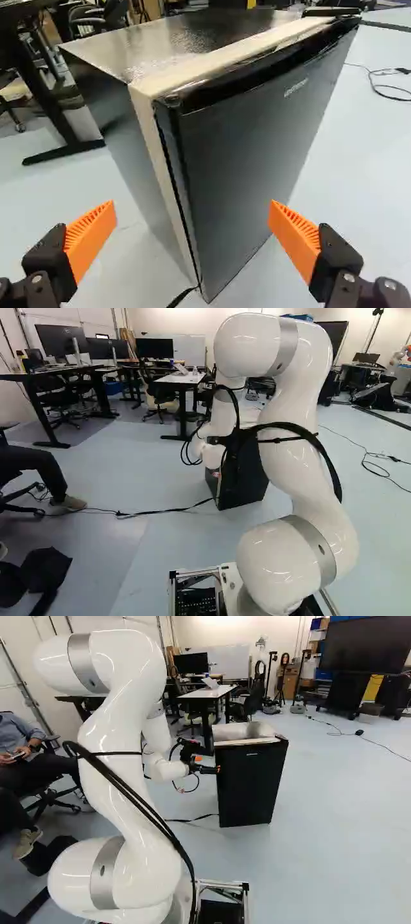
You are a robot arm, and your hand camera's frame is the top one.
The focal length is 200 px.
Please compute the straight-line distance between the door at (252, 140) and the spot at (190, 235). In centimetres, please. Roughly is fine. Around 22 cm, point to point.
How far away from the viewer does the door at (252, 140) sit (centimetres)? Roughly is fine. The door at (252, 140) sits about 32 cm away.
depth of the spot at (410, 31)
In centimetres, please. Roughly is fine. Depth: 320 cm.
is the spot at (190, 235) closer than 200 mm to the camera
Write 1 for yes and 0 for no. 0
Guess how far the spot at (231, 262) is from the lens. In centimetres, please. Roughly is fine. I'd say 62 cm.
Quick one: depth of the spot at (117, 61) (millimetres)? Roughly 293 mm.
